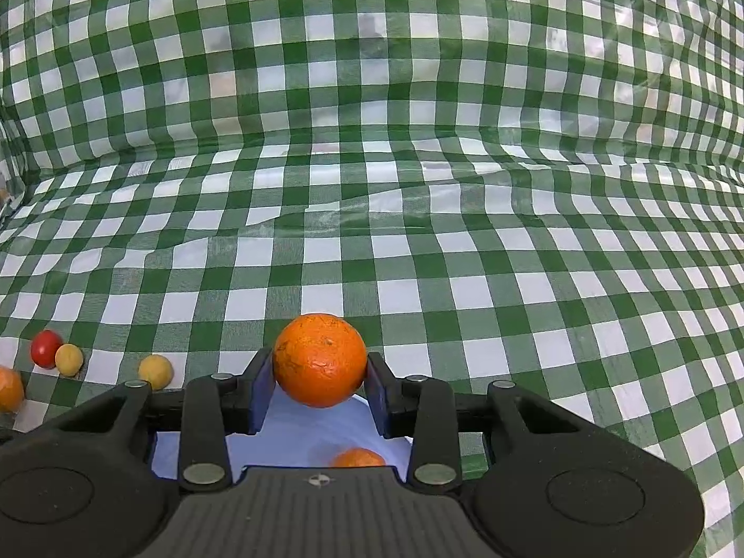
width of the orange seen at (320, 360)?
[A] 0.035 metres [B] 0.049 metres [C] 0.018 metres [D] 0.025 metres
A
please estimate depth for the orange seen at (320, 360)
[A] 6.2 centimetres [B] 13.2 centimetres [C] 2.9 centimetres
B
